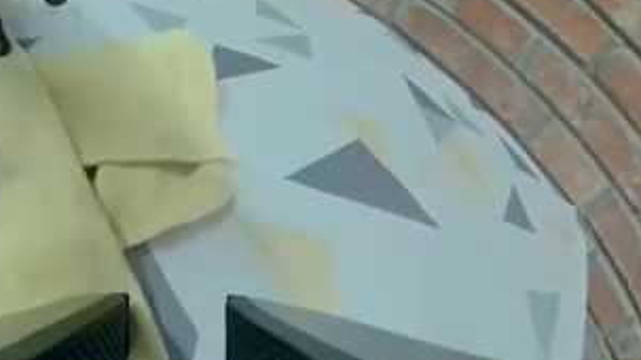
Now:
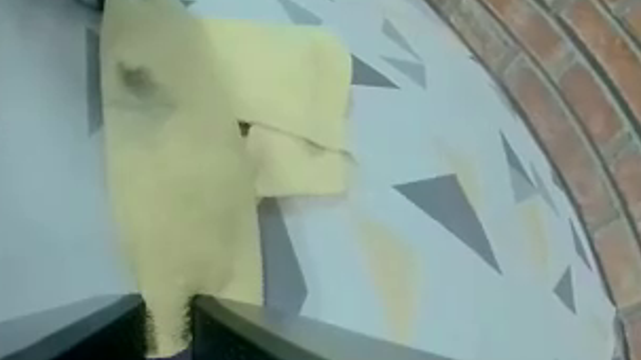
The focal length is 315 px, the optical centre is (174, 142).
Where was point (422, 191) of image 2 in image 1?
[322, 171]
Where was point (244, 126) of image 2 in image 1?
[91, 169]
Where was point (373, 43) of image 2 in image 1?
[247, 28]
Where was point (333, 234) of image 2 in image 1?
[221, 256]
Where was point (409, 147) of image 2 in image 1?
[300, 127]
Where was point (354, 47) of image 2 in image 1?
[224, 39]
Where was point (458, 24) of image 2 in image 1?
out of view
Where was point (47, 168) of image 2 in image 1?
out of view
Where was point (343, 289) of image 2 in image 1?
hidden
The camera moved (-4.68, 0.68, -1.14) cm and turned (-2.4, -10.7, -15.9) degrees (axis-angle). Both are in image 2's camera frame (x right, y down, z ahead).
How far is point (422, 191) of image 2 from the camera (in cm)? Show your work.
In image 1: (322, 171)
Lens distortion: too large to triangulate
Depth ~ 17.5 cm
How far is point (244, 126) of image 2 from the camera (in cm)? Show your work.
In image 1: (91, 169)
Lens distortion: small
With the camera's turn undone = (91, 169) rotated by (2.4, 10.7, 15.9) degrees = (149, 140)
Shift in x = 149 - 244 = -95 px
Pixels from centre = 149 - 174 = -25 px
Depth = (focal length * move right - pixels from centre * move ahead) / shift = (315 * (-4.68) - (-25) * (-1.14)) / (-95) = (-1474.2 - 28.5) / (-95) = -1502.7 / (-95) = 15.8 cm
